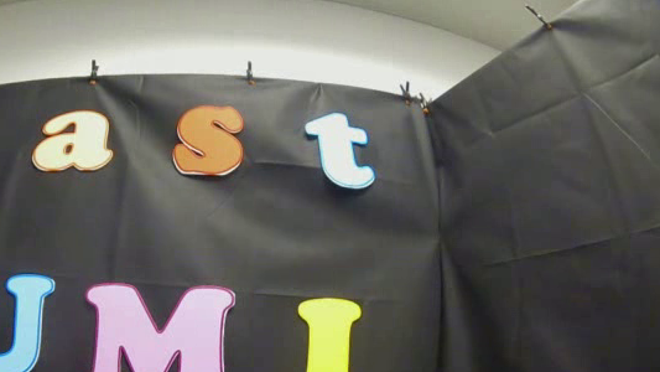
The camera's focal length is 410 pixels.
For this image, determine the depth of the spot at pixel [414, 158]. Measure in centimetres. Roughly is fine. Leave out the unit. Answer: 124
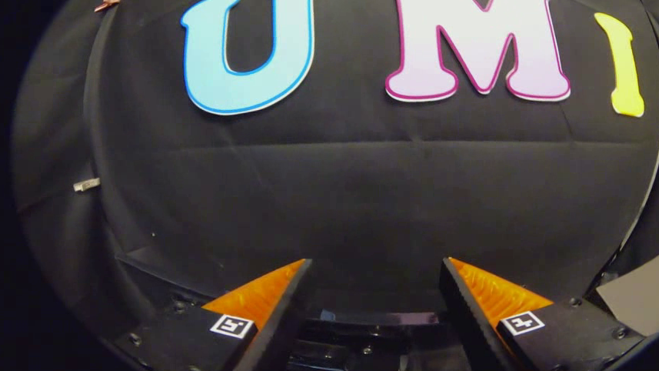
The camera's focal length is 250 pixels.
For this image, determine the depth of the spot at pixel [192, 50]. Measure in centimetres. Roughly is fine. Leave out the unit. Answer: 40
